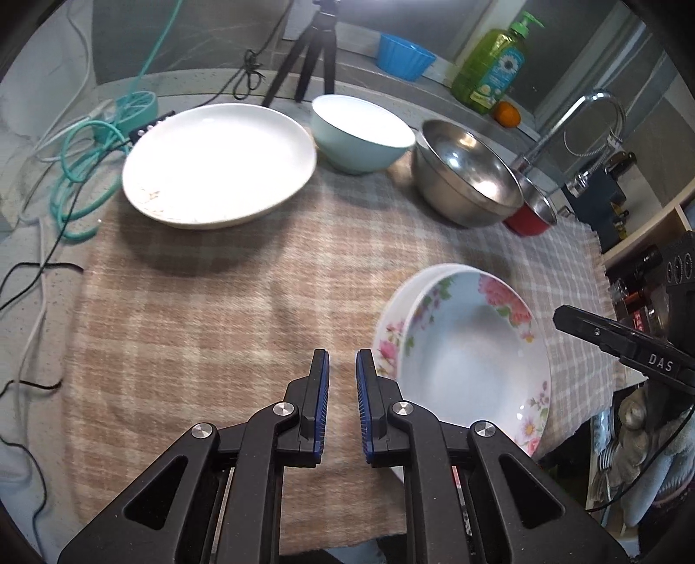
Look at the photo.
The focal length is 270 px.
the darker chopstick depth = Not in this picture.
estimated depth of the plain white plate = 22.2 cm.
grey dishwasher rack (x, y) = Not in this picture.
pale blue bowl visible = Yes.
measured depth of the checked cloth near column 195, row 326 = 16.3 cm.
